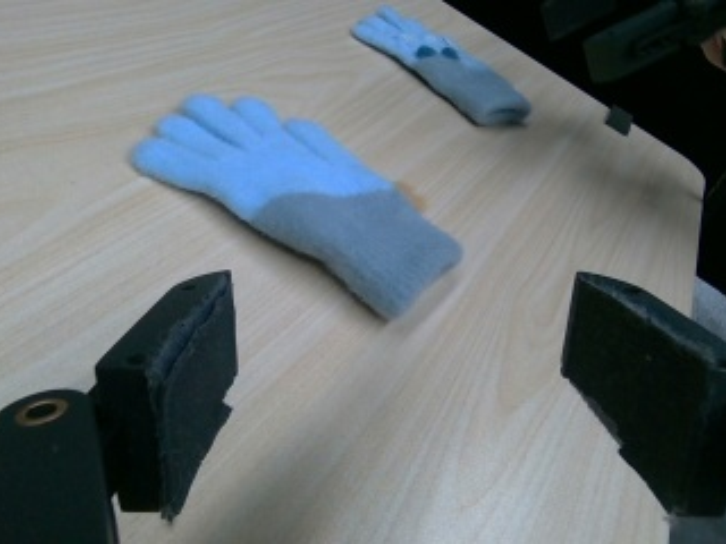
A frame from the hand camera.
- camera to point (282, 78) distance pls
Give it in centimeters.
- 26.9 centimeters
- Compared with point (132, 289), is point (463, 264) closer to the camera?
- No
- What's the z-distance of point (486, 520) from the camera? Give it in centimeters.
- 14.9 centimeters
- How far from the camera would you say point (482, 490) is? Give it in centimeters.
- 15.5 centimeters
